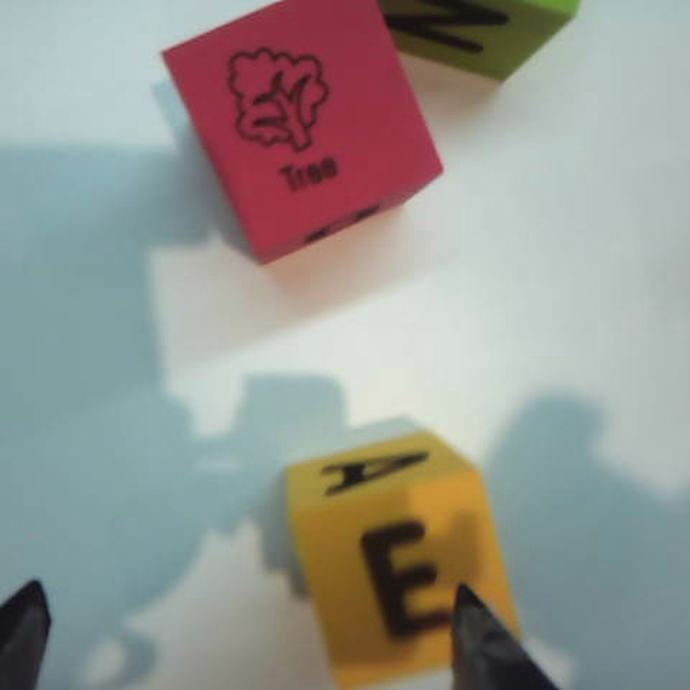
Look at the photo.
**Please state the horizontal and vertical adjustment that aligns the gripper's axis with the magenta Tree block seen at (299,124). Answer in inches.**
right 0.2in, up 2.0in

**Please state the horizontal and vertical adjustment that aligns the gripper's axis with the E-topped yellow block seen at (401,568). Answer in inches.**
right 1.2in, down 2.0in

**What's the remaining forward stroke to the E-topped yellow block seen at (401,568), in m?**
roughly 0.054m

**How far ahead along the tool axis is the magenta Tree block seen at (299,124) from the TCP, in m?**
roughly 0.093m

